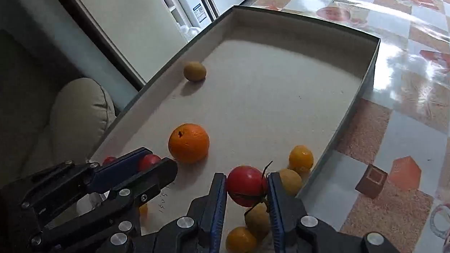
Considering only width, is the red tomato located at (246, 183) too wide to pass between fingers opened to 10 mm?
Yes.

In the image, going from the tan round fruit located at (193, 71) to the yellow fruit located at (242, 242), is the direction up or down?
Down.

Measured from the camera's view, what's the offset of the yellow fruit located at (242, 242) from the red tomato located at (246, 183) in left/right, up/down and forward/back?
Left by 3 mm, down by 50 mm, forward by 24 mm.

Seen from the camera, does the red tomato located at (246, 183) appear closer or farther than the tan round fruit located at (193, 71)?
Closer.

